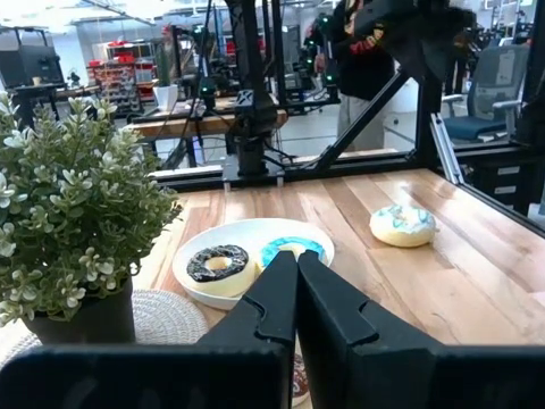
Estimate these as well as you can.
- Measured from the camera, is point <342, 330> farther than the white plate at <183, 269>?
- No
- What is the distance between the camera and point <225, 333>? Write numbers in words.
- Six centimetres
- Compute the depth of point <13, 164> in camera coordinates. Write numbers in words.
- Twenty-three centimetres
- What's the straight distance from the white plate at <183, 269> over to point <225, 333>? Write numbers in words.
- Thirty-nine centimetres
